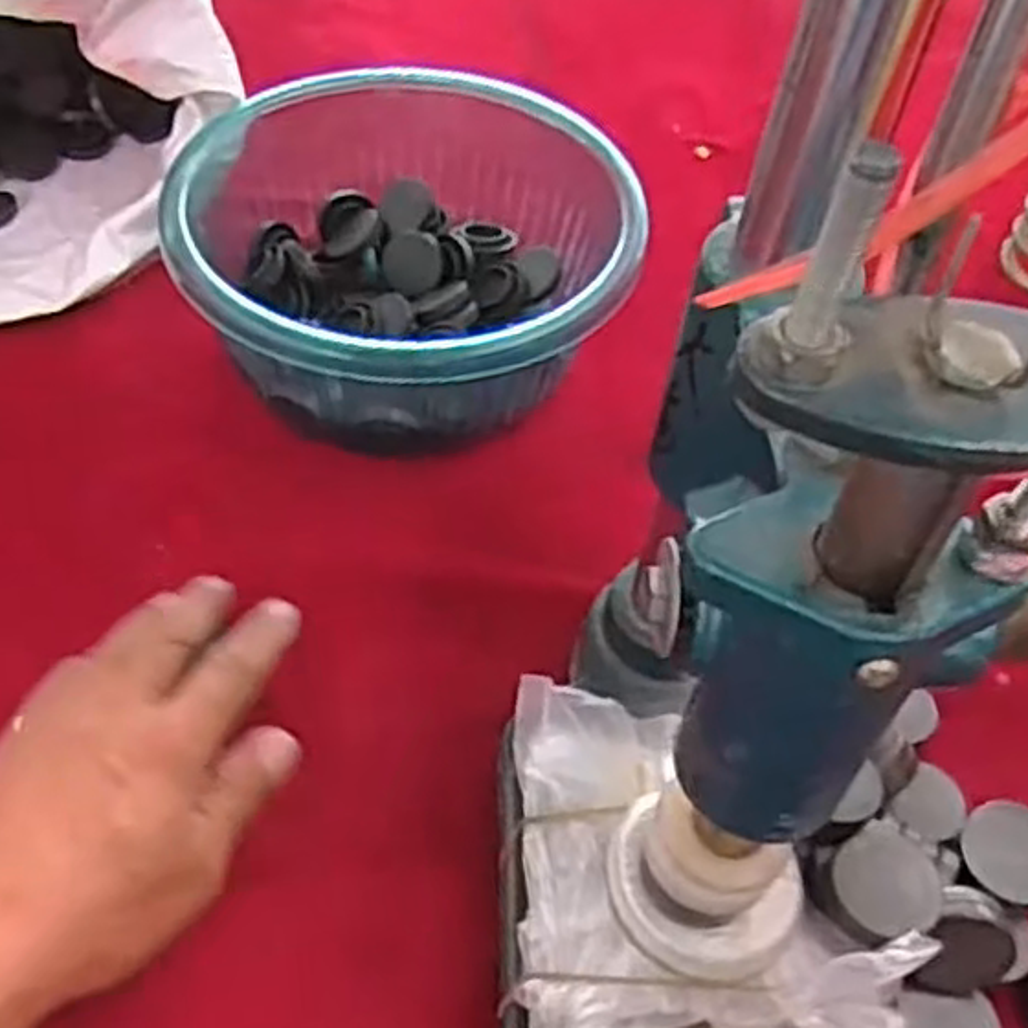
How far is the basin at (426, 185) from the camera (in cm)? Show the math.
Opposite edges: (159, 250), (648, 250)
Actual size ≈ 23.2 cm
Size in pixels = 648 - 159 = 489 px
Focal length ≈ 1160 px
Distance from the camera = focal length · actual size / size in pixels = 1160 · 23.2 / 489 = 55.0 cm
